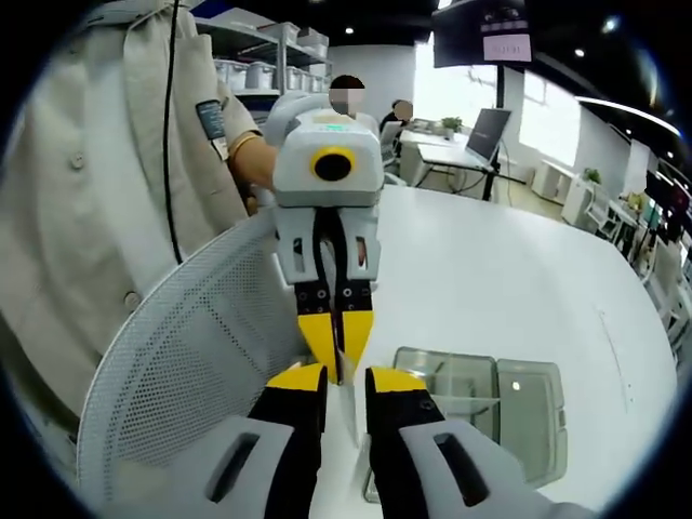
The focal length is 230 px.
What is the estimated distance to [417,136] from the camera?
7.165ft

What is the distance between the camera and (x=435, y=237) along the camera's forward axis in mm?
468

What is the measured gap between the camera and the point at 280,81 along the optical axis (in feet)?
4.870

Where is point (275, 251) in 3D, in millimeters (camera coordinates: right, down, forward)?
(-85, -15, 260)

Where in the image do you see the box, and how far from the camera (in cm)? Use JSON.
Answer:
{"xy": [487, 400], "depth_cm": 15.4}

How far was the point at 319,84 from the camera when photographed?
2181mm

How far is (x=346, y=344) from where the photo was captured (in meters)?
0.132

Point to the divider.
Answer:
[349,404]

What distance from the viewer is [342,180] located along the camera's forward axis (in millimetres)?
138

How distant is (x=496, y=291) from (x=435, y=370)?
8.01 inches

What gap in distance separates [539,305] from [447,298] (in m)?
0.193

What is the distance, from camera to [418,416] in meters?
0.060

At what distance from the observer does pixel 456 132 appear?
2.511 m

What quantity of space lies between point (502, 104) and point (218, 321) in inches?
42.93

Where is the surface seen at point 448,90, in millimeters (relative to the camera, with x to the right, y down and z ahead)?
(1915, -3279, 3073)

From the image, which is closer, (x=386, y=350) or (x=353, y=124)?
(x=353, y=124)

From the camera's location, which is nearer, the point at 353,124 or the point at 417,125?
the point at 353,124

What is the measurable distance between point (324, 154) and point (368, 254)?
0.242 feet

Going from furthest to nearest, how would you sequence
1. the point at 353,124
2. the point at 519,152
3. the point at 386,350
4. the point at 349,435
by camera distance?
the point at 519,152 → the point at 386,350 → the point at 349,435 → the point at 353,124
